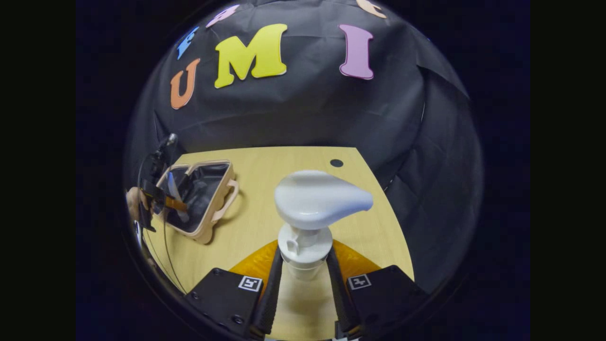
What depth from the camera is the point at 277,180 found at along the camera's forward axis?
1.641 feet

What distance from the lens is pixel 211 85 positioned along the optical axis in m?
0.43

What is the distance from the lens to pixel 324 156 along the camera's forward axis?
627mm

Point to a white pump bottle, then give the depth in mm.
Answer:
(317,203), 70 mm

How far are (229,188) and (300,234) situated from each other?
41.9cm

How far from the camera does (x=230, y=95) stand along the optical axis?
1.600 ft

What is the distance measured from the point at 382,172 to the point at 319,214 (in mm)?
903

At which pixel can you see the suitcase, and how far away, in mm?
(222,199), 376 mm

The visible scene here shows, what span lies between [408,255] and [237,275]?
16.80 inches

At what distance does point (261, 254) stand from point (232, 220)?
315mm

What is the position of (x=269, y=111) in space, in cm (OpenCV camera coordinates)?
(-14.7, -28.9, 55.5)

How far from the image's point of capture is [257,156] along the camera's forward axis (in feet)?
2.02

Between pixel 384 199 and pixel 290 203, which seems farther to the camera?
pixel 384 199

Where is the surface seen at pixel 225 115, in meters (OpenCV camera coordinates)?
(-0.355, -0.292, 0.552)

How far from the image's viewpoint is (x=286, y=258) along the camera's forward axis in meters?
0.10

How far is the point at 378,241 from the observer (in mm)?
321

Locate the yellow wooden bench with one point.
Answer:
(293, 166)

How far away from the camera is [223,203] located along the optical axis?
0.38 m

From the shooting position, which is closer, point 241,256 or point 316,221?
point 316,221

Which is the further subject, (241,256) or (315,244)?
(241,256)
